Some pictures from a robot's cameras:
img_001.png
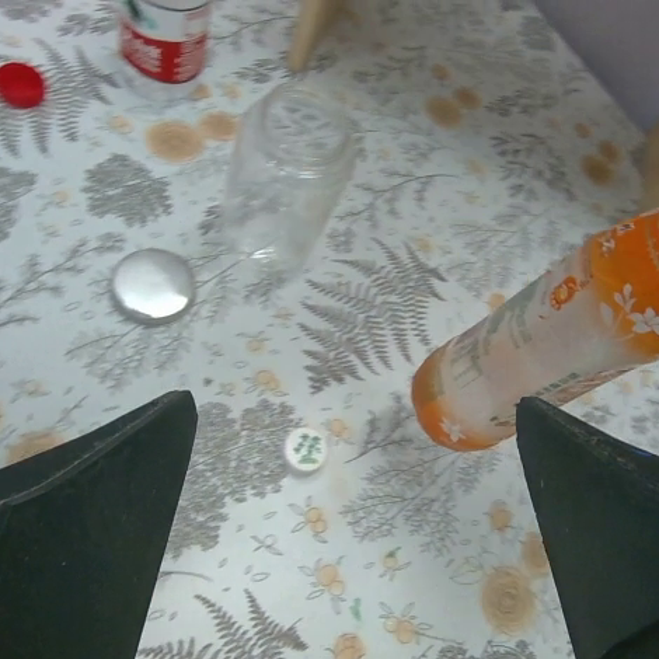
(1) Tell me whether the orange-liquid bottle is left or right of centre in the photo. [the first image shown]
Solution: Right.
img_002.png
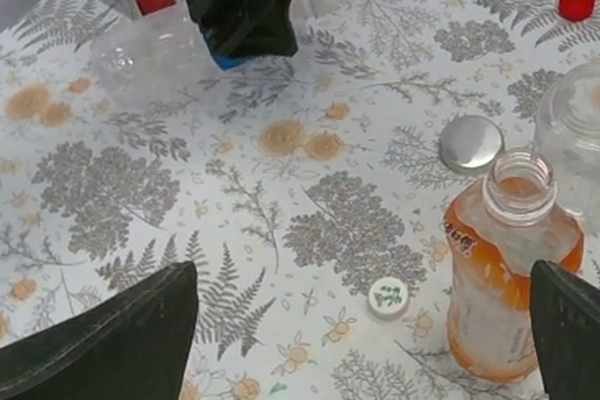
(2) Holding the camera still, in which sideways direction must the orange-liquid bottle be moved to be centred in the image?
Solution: Left.
